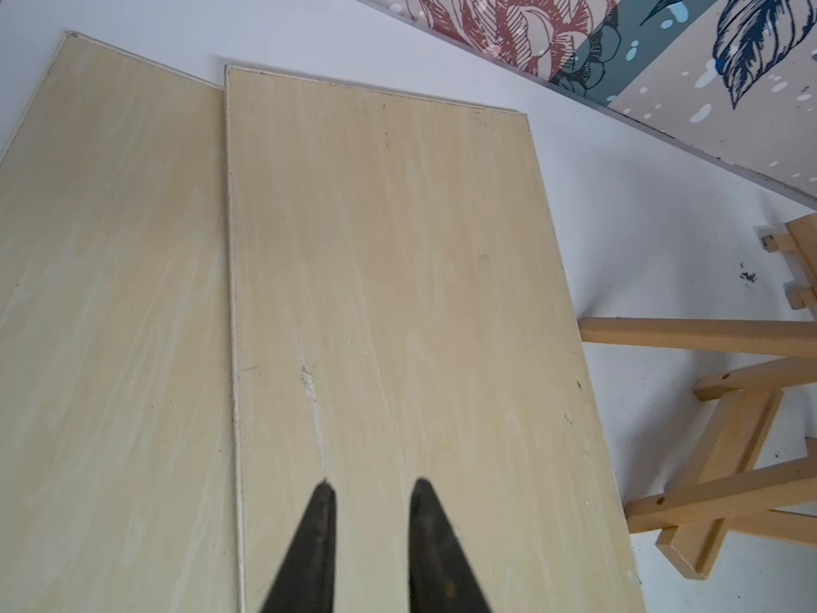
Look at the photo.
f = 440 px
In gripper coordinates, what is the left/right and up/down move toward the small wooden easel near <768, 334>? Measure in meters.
Right: 0.255 metres, down: 0.086 metres.
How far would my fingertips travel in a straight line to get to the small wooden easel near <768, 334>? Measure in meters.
0.317 metres.
